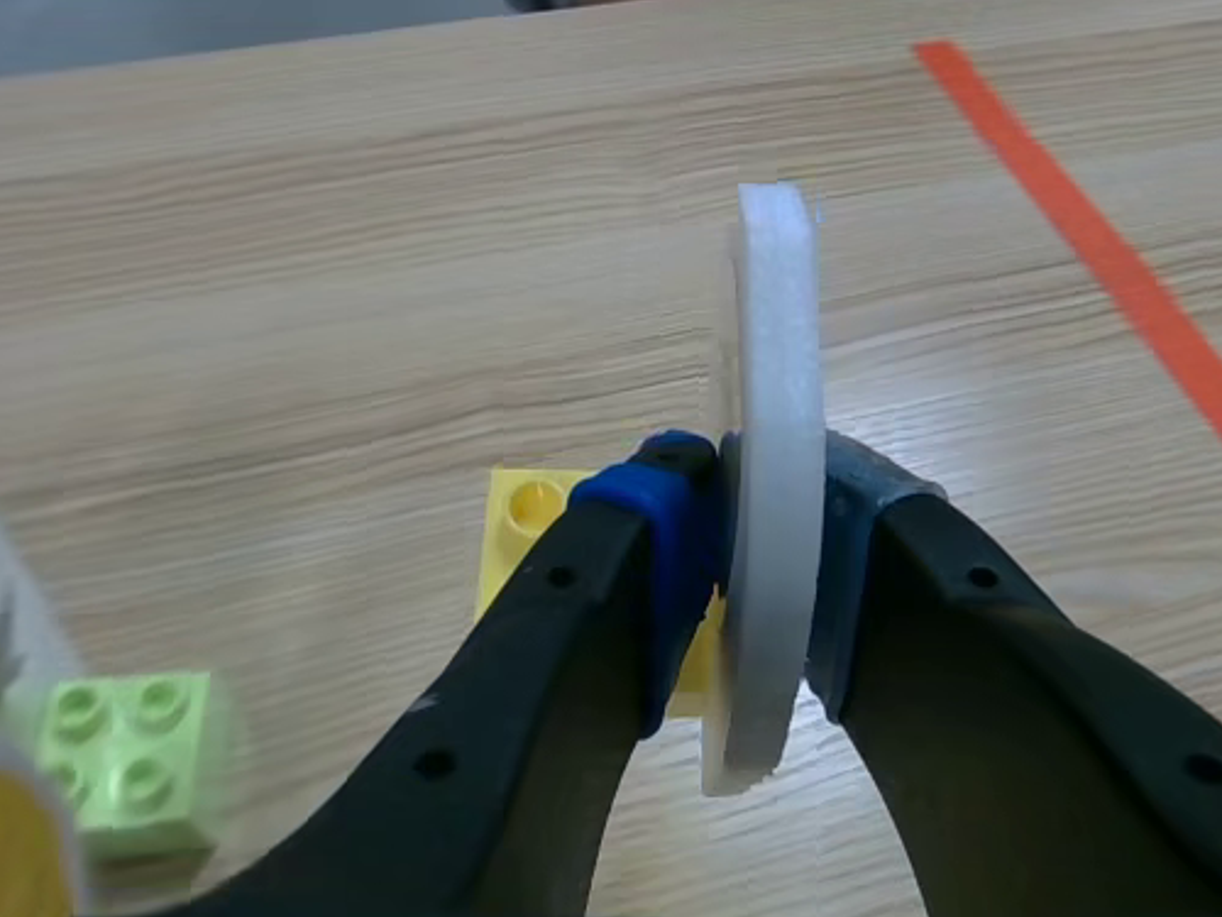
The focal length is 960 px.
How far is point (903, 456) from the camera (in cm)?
26.8
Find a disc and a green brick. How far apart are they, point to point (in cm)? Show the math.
Disc: pixel (763, 446), depth: about 11.5 cm
Green brick: pixel (130, 744), depth: about 19.2 cm
Gap in the image plane: about 13.4 cm
Depth gap = 19.2 - 11.5 = 7.7 cm
Straight-line distance = sqrt(gap in the image plane^2 + depth gap^2) = sqrt(13.4^2 + 7.7^2) = 15.5 cm
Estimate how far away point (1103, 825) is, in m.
0.083
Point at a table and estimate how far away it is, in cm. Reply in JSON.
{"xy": [248, 226], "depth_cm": 32.5}
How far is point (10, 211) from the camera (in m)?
0.328
